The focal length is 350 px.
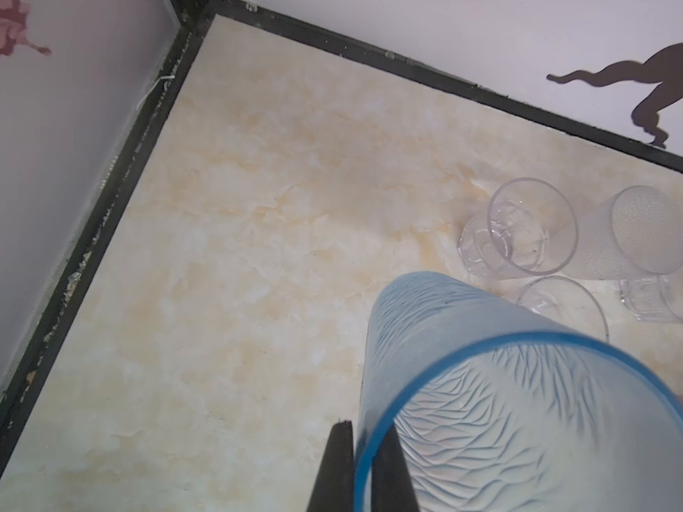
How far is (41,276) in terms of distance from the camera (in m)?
0.38

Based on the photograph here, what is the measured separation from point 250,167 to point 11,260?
234 mm

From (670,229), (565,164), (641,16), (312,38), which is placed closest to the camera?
(670,229)

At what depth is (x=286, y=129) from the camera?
1.291 feet

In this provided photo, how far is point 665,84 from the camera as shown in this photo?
0.38m

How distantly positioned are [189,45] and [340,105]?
0.653 feet

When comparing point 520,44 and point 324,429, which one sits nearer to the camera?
point 324,429

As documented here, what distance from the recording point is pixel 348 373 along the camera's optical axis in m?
0.34

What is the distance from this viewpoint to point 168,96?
40.2cm

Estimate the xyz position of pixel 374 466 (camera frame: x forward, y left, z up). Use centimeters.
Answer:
(7.5, -0.7, -4.2)

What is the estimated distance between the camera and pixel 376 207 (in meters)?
0.38

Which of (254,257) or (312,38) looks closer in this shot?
(254,257)

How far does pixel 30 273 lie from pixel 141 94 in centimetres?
22.3

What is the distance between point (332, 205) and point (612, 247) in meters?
0.27

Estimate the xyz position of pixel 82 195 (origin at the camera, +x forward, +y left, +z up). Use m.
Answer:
(0.396, 0.285, 0.063)

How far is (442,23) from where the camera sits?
39.0 cm

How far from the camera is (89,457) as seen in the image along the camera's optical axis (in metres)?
0.32

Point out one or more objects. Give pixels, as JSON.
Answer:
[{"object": "blue glass", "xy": [526, 434]}]
